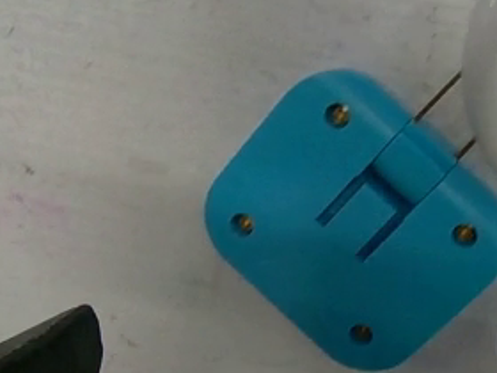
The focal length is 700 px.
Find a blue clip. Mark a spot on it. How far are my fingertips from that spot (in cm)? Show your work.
Where the fingertips would meet: pixel (297, 329), depth ≈ 14.9 cm
Blue clip: pixel (348, 214), depth ≈ 16.3 cm
Ahead = object depth - fingertip depth = 16.3 - 14.9 = 1.4 cm
Right of the fingertips ≈ 1.1 cm
Down from the fingertips ≈ -2.5 cm
Straight-line distance = √(ahead² + right² + down²) = √(1.4² + 1.1² + (-2.5)²) = 3.1 cm
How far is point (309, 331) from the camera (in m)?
0.175
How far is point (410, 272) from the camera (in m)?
0.164
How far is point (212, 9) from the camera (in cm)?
17.3
